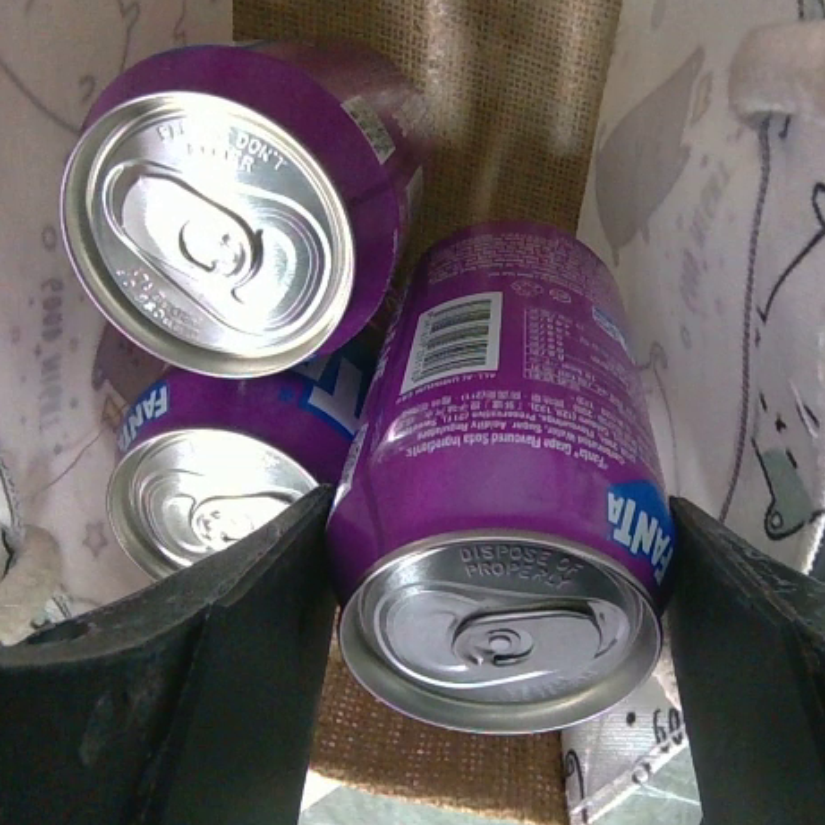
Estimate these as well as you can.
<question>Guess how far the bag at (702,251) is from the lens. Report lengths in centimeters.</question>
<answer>14.0cm</answer>
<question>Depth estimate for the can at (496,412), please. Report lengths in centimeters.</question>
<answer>11.7cm</answer>
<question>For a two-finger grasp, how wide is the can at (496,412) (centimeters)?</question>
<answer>5.8cm</answer>
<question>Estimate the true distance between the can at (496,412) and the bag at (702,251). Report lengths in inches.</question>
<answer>2.2in</answer>
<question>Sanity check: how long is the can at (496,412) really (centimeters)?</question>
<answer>11.3cm</answer>
